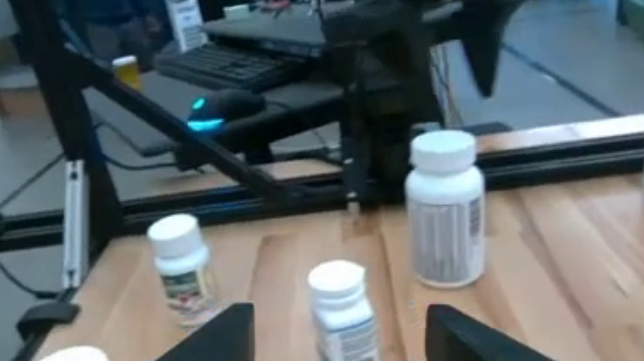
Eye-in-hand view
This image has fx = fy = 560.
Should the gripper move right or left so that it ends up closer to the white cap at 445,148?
Right.
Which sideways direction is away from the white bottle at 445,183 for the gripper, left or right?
Left.
